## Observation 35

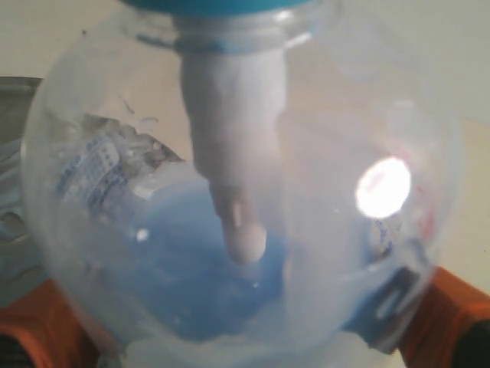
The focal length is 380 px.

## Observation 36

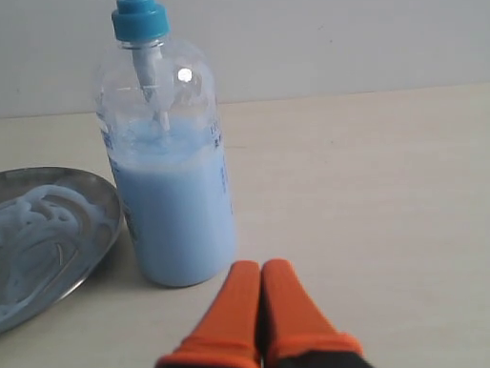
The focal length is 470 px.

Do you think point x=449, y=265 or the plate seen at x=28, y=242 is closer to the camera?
point x=449, y=265
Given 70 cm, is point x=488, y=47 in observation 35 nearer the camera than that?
yes
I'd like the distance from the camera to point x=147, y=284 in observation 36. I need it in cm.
39.4
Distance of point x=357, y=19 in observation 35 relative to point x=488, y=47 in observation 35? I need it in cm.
13.2
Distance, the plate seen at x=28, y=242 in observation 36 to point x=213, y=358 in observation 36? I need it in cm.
42.5
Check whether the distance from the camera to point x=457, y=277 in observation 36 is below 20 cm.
no
